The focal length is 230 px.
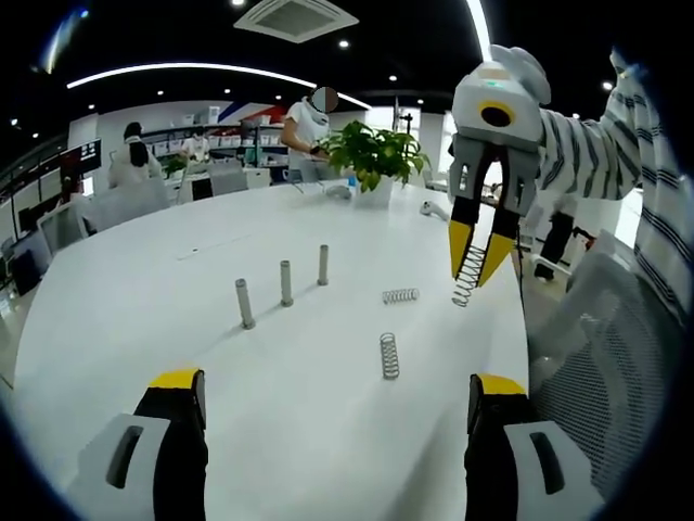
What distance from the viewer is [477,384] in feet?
0.28

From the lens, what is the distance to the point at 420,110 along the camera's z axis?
4.75m

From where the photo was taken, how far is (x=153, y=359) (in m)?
0.17

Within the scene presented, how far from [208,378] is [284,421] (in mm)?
84

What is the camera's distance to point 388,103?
482.9cm

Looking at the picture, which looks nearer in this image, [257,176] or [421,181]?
[257,176]

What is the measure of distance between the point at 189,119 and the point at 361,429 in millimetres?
6304

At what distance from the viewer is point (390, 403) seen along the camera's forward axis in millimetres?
171

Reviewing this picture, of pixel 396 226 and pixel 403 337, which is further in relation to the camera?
pixel 396 226

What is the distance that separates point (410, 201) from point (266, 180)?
270.0 centimetres

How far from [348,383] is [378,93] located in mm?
6169

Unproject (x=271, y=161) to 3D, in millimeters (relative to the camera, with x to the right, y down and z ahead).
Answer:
(-1717, -2664, 4982)

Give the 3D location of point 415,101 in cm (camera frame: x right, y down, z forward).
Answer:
(188.8, -431.1, 448.4)

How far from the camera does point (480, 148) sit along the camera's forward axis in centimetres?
15.1

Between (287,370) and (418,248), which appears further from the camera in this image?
(418,248)

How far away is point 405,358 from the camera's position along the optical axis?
21.8 centimetres

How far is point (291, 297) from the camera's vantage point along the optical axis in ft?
0.92

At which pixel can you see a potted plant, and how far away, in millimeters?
(373, 157), 725 millimeters
